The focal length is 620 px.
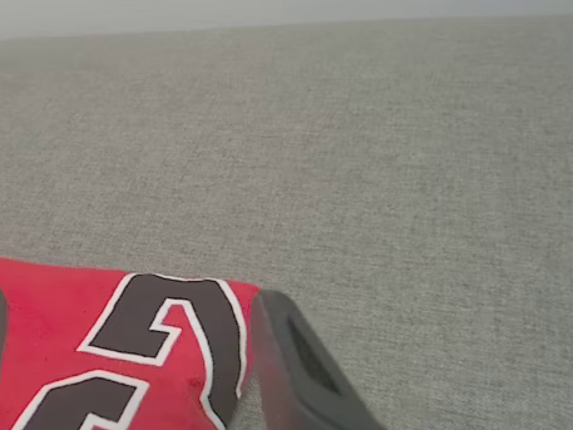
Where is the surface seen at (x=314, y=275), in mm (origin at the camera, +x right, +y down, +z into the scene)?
(9, 22, 237)

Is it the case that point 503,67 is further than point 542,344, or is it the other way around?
point 503,67

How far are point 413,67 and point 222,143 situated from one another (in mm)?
109

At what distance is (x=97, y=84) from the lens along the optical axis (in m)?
0.359

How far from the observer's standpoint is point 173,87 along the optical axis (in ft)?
1.132

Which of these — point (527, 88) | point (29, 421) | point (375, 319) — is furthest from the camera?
point (527, 88)

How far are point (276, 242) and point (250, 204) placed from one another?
2.4 centimetres

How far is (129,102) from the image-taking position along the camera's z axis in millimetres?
337

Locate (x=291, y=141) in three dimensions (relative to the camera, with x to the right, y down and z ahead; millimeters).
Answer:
(2, -34, 295)

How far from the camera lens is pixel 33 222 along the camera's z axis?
0.269 m

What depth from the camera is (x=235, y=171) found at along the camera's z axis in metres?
0.281

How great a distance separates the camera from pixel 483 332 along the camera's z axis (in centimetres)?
21.9

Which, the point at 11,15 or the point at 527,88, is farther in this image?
the point at 11,15

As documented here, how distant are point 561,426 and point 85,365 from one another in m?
0.136

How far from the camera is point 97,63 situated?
0.385m

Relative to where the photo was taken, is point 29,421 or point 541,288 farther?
point 541,288

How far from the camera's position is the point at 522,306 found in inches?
8.87

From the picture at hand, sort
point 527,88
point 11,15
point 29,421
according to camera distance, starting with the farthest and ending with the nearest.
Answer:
point 11,15 > point 527,88 > point 29,421

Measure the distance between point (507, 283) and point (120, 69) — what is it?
0.821 feet

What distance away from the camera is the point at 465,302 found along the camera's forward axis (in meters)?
0.227

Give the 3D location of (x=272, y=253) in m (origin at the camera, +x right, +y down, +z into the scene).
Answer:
(-0.006, 0.015, 0.245)

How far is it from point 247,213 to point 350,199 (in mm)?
41

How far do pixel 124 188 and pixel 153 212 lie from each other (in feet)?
0.078
